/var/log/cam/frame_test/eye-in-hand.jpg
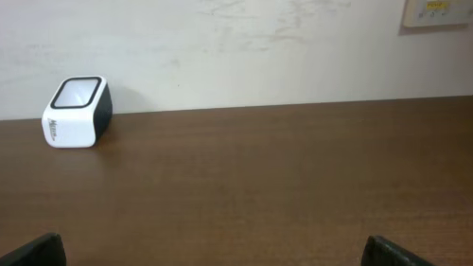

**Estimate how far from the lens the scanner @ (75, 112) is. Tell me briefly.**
Roughly 48.0 cm from the viewpoint.

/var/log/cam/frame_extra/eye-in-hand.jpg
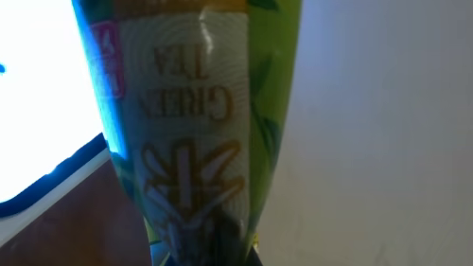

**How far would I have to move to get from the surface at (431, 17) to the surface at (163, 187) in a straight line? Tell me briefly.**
approx 12.8 cm

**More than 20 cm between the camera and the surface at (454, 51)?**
No.

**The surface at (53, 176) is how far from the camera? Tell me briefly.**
11.1 cm.

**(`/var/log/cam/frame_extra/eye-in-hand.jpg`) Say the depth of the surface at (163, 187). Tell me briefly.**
6.7 cm, roughly.

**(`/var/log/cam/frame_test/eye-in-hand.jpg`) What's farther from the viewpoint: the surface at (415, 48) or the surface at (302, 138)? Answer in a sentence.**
I'd go with the surface at (415, 48).

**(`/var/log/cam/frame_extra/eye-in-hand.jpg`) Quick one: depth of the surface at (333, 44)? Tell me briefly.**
Roughly 14.9 cm.

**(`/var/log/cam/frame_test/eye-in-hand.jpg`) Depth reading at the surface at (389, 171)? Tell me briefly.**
Close to 43.1 cm.

